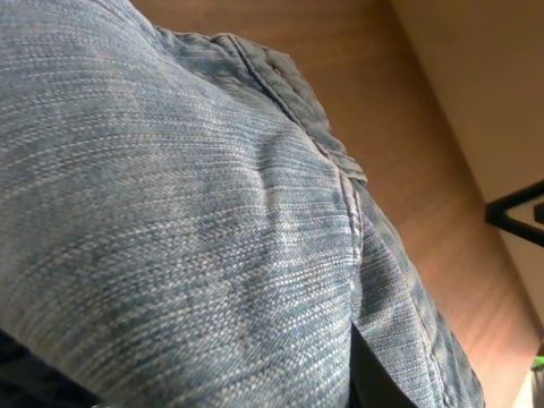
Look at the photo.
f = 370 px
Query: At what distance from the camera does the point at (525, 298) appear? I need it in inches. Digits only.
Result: 28
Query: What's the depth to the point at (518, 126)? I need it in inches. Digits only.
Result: 25
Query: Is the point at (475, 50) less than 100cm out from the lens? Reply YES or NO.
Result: YES
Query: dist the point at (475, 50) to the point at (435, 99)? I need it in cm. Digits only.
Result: 11
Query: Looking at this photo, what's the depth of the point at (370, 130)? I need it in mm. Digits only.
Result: 581
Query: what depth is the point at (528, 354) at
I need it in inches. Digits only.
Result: 26
